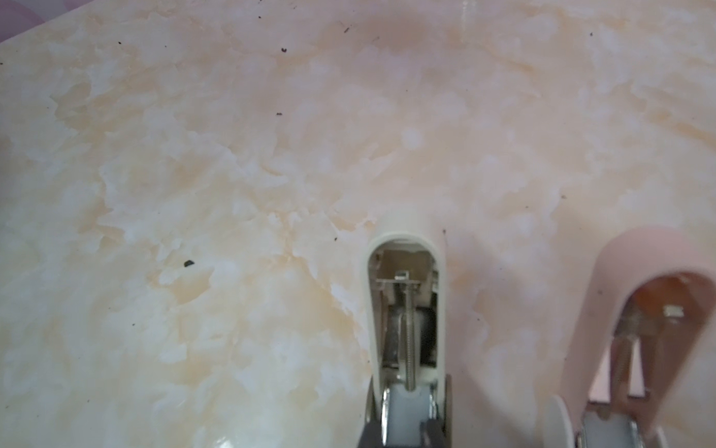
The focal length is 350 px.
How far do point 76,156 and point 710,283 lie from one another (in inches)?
12.37

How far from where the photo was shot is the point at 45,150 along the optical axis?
10.05 inches

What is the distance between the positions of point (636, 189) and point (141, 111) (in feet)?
0.99

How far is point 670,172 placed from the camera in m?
0.15

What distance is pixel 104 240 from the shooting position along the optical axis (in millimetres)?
203

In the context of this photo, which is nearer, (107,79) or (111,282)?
(111,282)

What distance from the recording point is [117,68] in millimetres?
295

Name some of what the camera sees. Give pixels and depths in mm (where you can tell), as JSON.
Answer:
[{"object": "pink stapler", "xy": [656, 308], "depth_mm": 69}, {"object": "small white stapler", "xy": [406, 308]}]

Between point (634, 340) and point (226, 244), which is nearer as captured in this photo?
point (634, 340)

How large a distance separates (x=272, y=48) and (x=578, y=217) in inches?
9.20

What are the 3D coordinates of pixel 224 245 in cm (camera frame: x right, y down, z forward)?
(-6.6, 1.1, 18.4)

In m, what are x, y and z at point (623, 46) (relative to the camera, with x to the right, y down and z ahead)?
(0.164, -0.102, 0.200)

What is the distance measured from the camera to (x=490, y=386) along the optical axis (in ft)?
0.40

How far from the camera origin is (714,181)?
144 millimetres

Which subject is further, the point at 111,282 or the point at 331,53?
the point at 331,53

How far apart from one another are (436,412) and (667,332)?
0.207 feet

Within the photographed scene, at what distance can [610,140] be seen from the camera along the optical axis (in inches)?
6.61

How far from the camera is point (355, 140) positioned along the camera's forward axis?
20.5 cm
